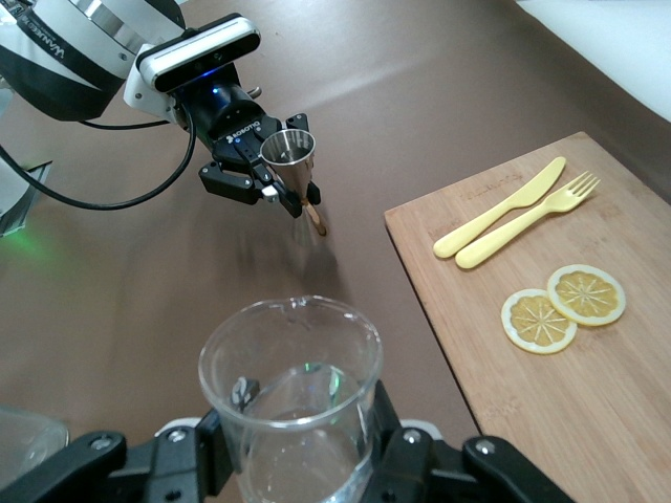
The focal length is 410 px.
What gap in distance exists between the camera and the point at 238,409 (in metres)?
0.14

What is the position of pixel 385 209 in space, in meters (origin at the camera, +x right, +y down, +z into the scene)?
(0.055, -0.052, 0.482)

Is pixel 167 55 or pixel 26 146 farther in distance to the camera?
pixel 26 146

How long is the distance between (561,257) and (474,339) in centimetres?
11.1

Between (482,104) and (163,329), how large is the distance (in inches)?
19.55

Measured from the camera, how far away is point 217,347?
14.1 centimetres

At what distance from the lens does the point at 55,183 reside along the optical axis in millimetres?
769

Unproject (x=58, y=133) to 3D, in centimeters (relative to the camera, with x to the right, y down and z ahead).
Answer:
(-62.5, -26.7, 89.5)

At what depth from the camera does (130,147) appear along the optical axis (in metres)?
0.76

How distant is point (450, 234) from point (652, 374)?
19.4cm

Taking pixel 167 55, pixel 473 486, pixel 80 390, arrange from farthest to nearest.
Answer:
pixel 80 390 → pixel 167 55 → pixel 473 486

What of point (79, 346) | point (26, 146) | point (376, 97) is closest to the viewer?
point (79, 346)

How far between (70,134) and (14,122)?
284 mm

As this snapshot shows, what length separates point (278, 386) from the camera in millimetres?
156

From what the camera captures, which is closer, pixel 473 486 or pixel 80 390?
pixel 473 486

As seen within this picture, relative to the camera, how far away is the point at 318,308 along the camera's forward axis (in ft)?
0.56

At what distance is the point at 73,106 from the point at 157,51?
0.12 metres

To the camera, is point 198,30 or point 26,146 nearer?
point 198,30

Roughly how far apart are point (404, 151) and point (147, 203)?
40.7 centimetres

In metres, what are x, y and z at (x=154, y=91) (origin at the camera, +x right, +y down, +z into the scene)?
(-0.156, -0.137, 0.340)

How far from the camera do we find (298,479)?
4.50 inches

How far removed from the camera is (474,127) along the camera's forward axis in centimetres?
51.4

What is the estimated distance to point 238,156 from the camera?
0.34 meters
